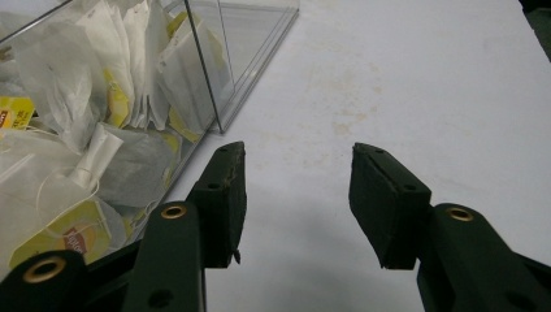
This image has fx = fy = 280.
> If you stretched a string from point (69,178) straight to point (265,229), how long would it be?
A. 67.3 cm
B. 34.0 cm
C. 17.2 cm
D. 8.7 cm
D
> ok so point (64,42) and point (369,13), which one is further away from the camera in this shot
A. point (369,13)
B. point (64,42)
A
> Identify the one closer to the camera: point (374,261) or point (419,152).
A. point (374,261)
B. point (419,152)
A
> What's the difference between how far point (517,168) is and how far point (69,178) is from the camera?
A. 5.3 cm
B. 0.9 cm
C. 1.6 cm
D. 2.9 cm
A
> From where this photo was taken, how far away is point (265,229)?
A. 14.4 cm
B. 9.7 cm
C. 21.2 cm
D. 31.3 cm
A
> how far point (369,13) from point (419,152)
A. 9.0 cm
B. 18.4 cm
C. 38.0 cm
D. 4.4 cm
B
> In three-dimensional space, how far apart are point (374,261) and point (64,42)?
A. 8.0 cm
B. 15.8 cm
B
